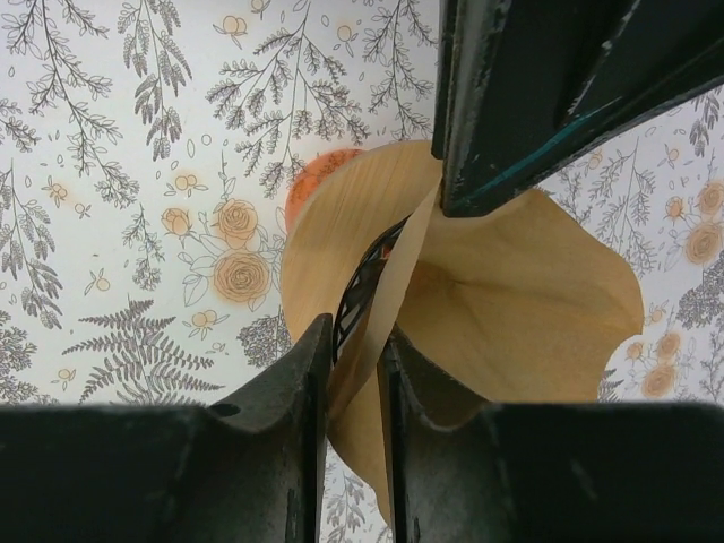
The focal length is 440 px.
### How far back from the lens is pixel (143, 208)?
286mm

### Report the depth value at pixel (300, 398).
83mm

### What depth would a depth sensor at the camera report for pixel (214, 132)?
281mm

